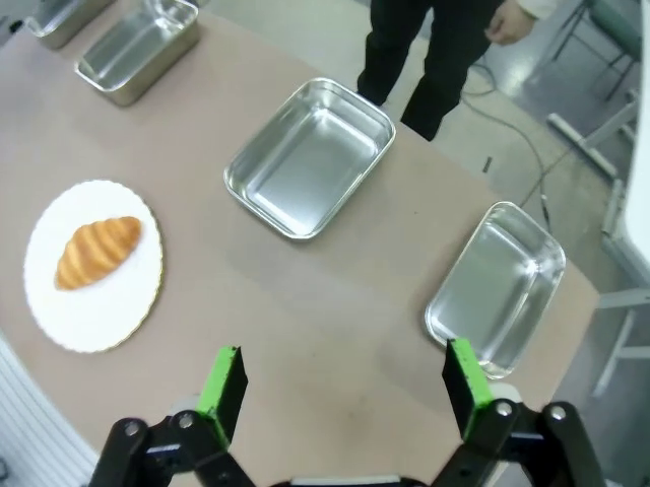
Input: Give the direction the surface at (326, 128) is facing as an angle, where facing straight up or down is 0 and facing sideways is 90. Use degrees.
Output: 3 deg
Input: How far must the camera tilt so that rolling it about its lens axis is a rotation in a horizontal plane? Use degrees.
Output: 13 deg
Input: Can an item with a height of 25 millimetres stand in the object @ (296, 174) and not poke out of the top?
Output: yes
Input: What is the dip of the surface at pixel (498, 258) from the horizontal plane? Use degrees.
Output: 2 deg
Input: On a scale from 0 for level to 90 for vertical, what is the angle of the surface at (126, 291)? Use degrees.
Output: 10 deg
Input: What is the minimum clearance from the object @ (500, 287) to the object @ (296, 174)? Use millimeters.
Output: 142 millimetres
